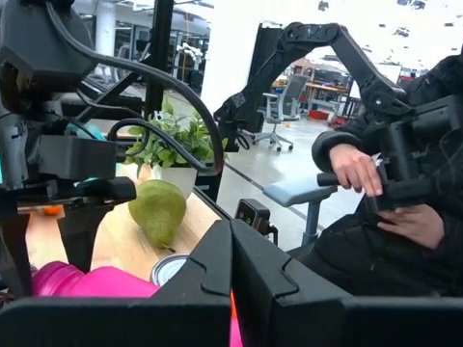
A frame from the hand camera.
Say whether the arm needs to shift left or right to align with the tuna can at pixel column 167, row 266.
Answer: Left
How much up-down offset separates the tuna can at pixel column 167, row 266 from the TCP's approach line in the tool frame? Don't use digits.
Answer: Down: fourteen centimetres
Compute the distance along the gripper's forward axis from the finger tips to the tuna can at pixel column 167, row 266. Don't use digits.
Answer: Seventeen centimetres
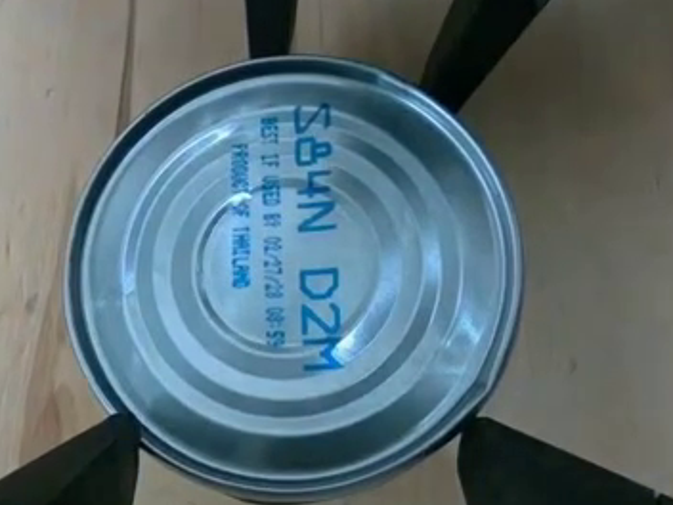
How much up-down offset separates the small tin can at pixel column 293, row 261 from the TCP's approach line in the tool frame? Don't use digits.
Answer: Up: three centimetres
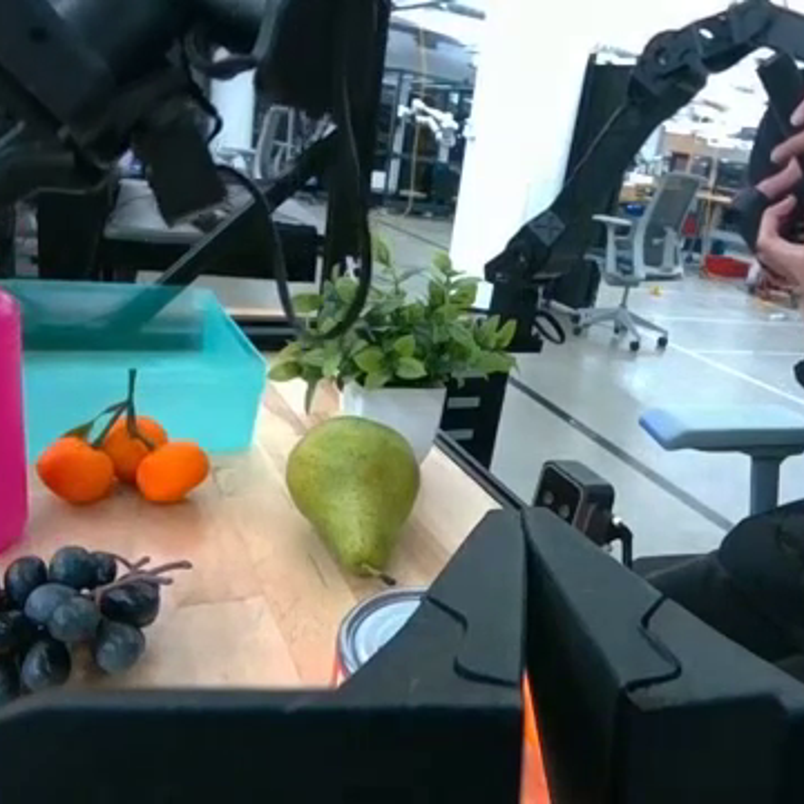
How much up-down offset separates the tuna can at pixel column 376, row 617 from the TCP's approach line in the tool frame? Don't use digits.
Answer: Down: fourteen centimetres
